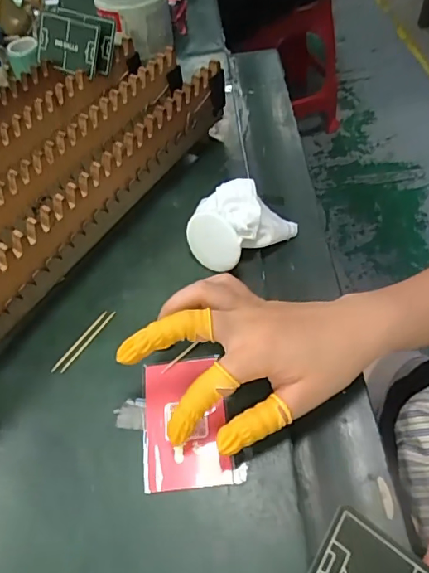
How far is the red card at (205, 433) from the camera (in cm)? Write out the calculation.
Opposite edges: (188, 359), (188, 488)
Physical size ≈ 8.8 cm
Size in the image = 488 - 359 = 129 px
Focal length ≈ 480 px
Distance from the camera = focal length × physical size / size in the image = 480 × 8.8 / 129 = 32.7 cm
